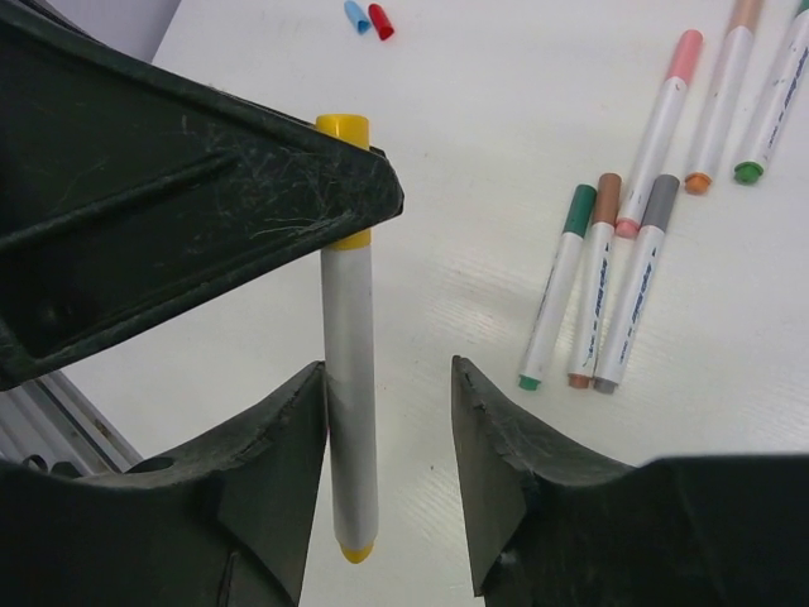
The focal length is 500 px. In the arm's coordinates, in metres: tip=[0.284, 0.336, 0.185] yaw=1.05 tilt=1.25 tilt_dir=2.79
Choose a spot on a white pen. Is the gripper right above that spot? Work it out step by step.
White pen: at (349, 391)
Where the gripper would land: (389, 371)
Error right in the picture ~ 0.000 m
Error up in the picture ~ -0.009 m
Picture right, in the arm's axes = (cos(yaw), sin(yaw)) = (cos(1.05), sin(1.05)) = (0.498, 0.867)
Picture up, in the arm's axes = (-sin(yaw), cos(yaw)) = (-0.867, 0.498)
Move = error right * picture right + error up * picture up = 0.000 * (0.498, 0.867) + (-0.009) * (-0.867, 0.498) = (0.008, -0.004) m
New position = tip + move = (0.284, 0.336) + (0.008, -0.004) = (0.292, 0.332) m
Distance to move = sqrt(0.008**2 + (-0.004)**2) = 0.009 m
Lined up (within 0.02 m)? 0.009 < 0.02, so yes
